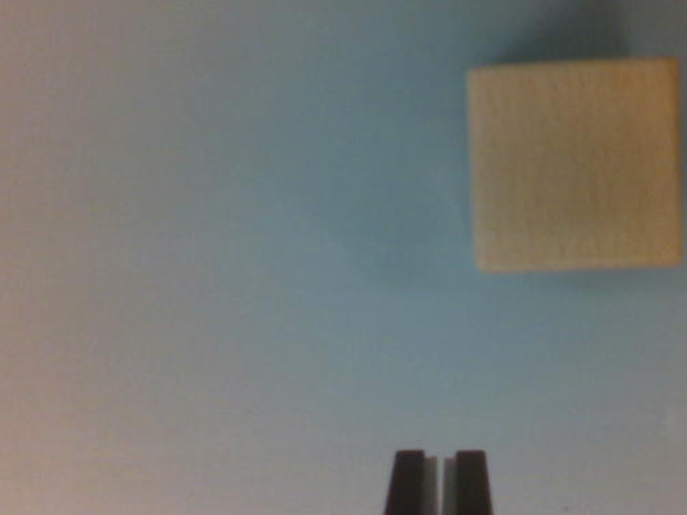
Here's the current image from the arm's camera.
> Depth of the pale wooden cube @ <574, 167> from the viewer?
Somewhere near 17.6 centimetres.
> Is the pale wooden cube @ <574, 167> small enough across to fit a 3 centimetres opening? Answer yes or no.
No.
